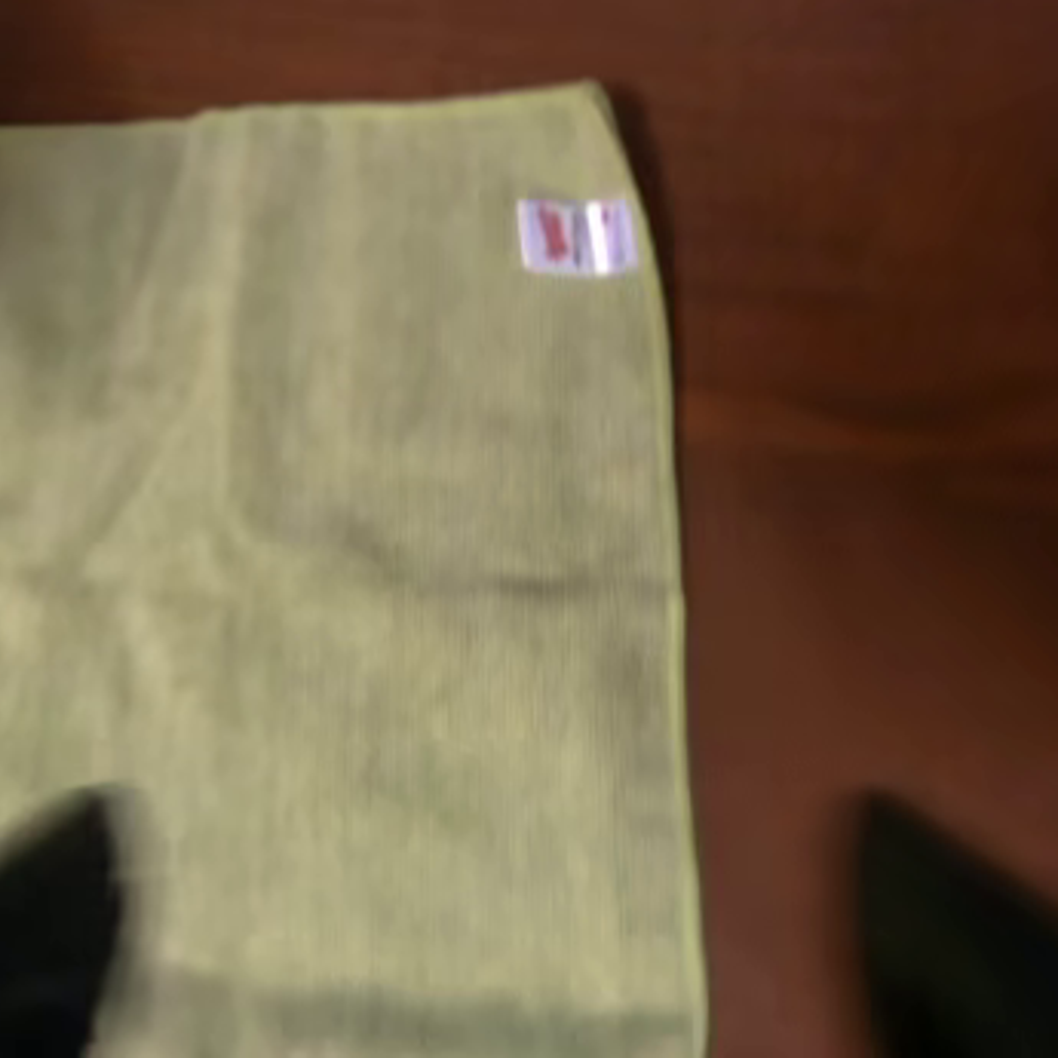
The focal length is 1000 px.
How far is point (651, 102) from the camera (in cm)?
31.2
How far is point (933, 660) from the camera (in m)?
0.272
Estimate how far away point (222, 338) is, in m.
0.306
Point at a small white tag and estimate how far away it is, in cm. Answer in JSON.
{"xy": [578, 234], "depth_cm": 30.4}
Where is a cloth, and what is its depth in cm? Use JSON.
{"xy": [182, 504], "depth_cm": 29.8}
